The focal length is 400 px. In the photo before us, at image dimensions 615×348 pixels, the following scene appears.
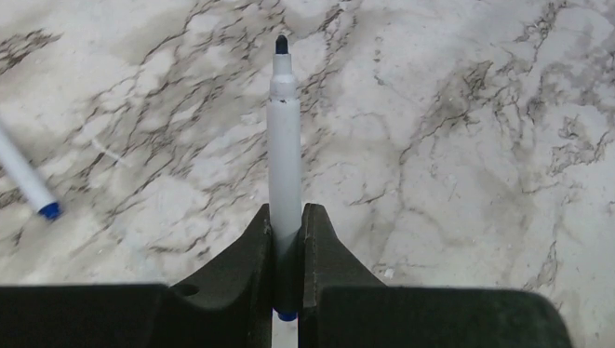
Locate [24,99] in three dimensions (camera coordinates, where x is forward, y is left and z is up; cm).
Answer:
(21.0, 14.8, 3.9)

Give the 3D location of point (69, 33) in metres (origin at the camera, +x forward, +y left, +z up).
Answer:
(0.228, 0.136, 0.080)

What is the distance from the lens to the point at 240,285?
3.02 inches

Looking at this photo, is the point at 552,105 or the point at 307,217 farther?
the point at 552,105

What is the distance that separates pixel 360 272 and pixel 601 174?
32.4 centimetres

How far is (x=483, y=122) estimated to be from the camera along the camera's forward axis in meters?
0.298

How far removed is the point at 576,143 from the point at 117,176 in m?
0.336

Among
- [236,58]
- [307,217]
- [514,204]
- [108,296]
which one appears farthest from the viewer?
[514,204]

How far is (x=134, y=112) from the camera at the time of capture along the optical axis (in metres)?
0.224

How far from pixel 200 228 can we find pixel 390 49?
0.187 meters

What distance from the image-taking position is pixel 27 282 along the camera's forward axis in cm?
18.5

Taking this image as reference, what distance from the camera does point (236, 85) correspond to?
9.79 inches

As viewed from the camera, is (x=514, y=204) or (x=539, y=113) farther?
(x=539, y=113)

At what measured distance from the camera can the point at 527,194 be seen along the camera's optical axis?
0.944 ft

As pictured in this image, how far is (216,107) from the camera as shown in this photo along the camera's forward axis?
0.240m

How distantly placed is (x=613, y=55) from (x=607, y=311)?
24.8cm

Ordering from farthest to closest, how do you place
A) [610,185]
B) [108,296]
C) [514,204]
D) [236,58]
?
[610,185] → [514,204] → [236,58] → [108,296]

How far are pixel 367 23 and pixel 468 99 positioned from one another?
0.095 meters

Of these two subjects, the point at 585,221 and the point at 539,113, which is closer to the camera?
the point at 585,221

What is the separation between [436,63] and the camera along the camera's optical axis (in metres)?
0.305

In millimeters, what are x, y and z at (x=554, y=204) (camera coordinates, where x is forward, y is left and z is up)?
(292, -181, -22)

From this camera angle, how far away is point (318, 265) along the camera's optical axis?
0.287ft

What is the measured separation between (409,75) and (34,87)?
0.235 metres
